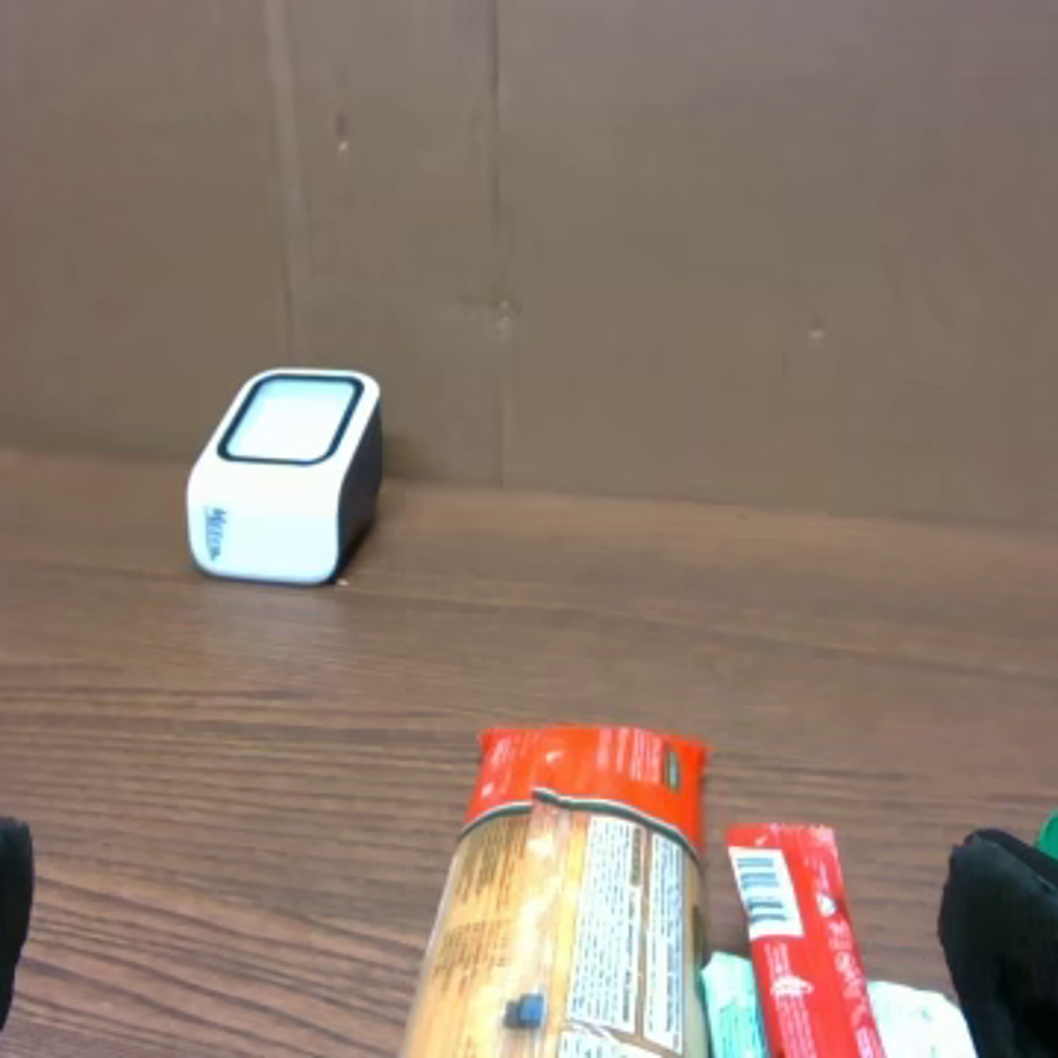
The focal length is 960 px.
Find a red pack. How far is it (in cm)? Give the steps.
Location: (809, 974)
Edge pixels: (753, 953), (851, 932)
Span in pixels = sqrt((851 - 753)**2 + (953 - 932)**2) = 100 px
True span ~ 2.8 cm
Distance from the camera = focal length * true span / span in pixels = 960 * 2.8 / 100 = 26.9 cm
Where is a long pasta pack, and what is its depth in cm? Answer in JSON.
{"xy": [568, 941], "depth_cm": 26.6}
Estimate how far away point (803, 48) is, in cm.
50.7
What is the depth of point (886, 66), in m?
0.500
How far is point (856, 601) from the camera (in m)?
0.505
